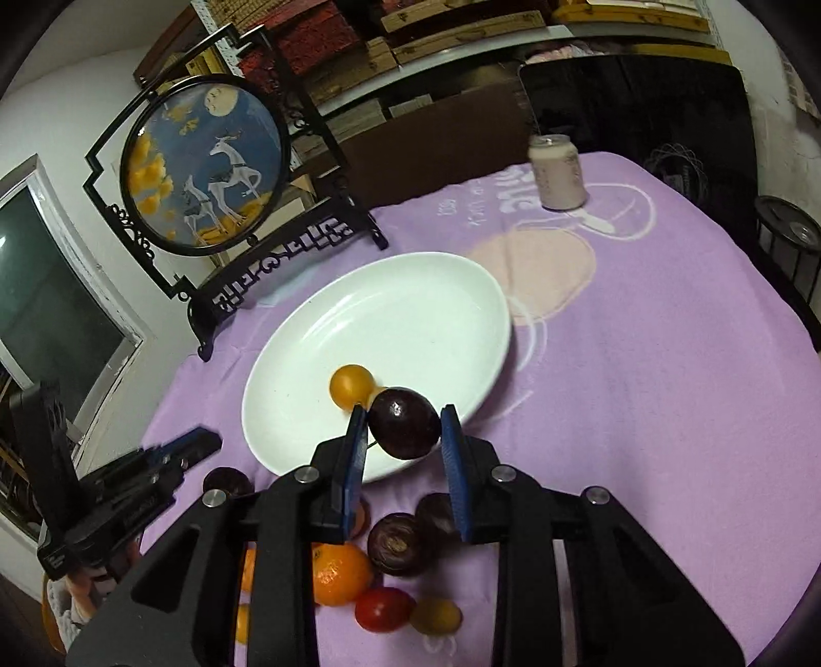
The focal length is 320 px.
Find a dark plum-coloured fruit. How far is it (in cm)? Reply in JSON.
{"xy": [403, 420], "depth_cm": 11.4}
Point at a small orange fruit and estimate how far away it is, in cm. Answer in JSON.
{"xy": [343, 573], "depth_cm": 13.0}
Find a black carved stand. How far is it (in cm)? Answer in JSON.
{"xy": [337, 216], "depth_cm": 49.8}
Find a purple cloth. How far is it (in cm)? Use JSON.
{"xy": [660, 376], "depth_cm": 15.7}
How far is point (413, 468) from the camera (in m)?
0.201
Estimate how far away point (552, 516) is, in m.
0.062
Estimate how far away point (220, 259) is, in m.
1.361
